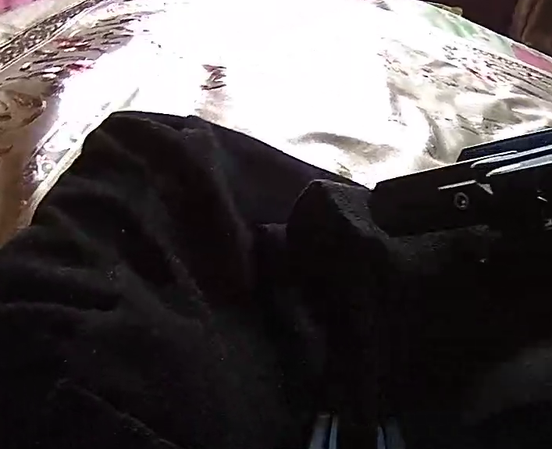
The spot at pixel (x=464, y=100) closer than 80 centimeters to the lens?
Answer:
yep
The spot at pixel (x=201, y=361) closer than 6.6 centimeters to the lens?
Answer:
nope
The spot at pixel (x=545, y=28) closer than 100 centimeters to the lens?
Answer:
nope
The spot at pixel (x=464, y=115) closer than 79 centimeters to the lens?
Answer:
yep
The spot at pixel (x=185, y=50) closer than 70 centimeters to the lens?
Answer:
yep
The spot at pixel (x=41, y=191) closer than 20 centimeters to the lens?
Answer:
nope
